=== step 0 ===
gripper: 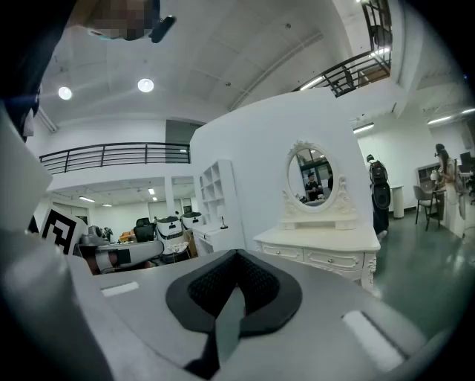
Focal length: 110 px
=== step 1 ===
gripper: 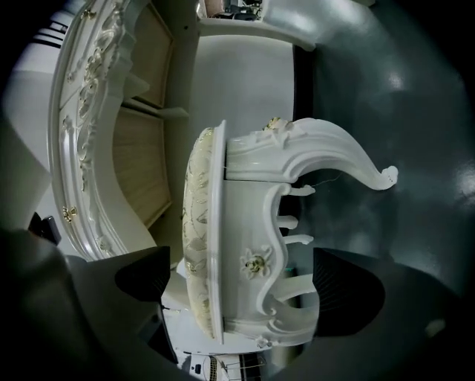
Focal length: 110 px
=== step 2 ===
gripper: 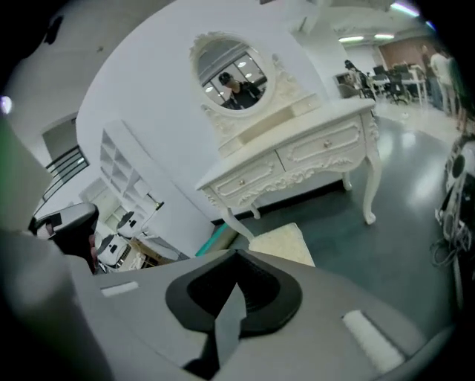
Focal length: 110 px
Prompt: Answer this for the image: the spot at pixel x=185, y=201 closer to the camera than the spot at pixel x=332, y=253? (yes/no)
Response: no

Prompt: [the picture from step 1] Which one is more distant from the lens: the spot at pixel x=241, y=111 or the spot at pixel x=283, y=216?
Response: spot at pixel x=283, y=216

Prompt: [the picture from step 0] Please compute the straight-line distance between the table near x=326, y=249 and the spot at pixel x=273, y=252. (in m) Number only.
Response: 0.43

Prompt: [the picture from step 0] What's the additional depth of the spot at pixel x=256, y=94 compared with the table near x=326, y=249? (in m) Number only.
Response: 3.35

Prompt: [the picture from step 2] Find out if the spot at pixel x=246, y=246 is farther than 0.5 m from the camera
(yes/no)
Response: yes

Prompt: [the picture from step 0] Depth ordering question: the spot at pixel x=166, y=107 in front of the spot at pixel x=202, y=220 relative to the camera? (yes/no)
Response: no

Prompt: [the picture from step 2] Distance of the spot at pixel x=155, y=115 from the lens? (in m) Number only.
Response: 0.75

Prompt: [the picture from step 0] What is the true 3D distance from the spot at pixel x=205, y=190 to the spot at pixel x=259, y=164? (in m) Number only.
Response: 1.34

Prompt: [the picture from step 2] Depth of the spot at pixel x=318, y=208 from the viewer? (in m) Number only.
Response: 0.84

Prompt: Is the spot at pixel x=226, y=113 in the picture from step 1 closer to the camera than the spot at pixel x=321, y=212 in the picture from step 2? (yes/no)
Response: yes

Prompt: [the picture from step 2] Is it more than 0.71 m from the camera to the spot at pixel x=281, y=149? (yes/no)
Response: no

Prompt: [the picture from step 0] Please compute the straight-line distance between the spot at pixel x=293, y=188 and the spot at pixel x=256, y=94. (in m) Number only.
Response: 5.03

